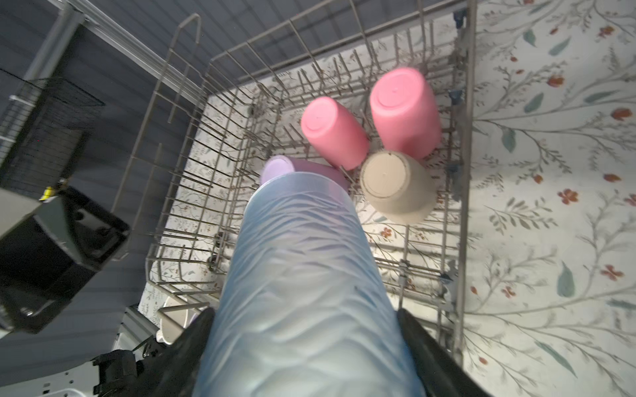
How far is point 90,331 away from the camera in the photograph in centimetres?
64.9

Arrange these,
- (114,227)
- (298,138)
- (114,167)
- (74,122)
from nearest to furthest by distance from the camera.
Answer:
(114,227) → (298,138) → (74,122) → (114,167)

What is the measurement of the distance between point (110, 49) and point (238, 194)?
0.586m

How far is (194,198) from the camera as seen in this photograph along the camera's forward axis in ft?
2.269

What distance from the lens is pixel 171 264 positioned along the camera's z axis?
64.9cm

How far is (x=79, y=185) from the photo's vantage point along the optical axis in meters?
0.619

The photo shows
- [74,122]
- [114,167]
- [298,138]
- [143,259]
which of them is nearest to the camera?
[298,138]

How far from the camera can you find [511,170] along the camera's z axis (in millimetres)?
293

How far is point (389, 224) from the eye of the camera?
0.357 metres

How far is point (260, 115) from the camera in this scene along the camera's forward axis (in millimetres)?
619

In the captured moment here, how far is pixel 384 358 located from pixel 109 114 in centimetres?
90.3

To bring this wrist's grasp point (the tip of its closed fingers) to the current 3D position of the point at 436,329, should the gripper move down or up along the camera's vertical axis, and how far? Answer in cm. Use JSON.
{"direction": "down", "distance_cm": 11.3}

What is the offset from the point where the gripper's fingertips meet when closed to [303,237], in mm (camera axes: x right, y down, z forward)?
(0, -34, -7)

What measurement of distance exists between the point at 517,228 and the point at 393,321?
11.87 inches

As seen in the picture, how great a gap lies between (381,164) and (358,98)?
0.281 metres

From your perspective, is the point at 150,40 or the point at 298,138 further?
the point at 150,40

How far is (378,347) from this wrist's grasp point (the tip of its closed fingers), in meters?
0.039

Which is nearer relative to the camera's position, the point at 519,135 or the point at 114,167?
the point at 519,135

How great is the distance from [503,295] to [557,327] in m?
0.047

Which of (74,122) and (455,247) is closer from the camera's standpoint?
(455,247)

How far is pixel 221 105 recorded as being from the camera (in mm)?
773

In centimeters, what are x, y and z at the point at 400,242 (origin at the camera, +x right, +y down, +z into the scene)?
(14.5, 7.1, 34.1)

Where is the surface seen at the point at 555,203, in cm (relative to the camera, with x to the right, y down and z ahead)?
(29.3, 1.1, 26.2)

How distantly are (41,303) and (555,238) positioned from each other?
0.501 m

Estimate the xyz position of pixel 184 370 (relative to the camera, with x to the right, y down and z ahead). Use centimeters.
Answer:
(-3.5, 4.8, 6.4)

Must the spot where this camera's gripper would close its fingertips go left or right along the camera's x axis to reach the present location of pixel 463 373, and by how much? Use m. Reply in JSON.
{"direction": "right", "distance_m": 0.045}

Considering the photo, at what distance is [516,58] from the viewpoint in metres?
0.328
